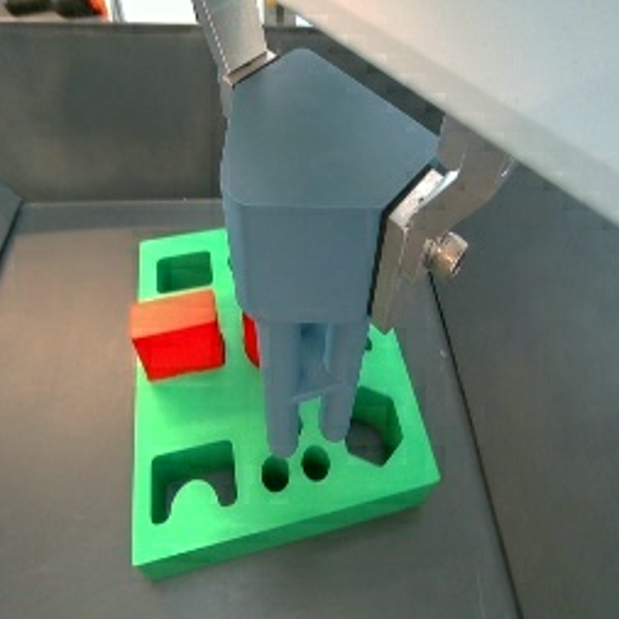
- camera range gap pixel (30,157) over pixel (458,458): 7.4 centimeters
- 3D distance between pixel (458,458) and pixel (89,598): 32.3 centimeters
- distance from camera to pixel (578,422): 30.7 centimeters
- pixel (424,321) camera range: 42.7 centimeters
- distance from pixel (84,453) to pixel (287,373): 26.3 centimeters
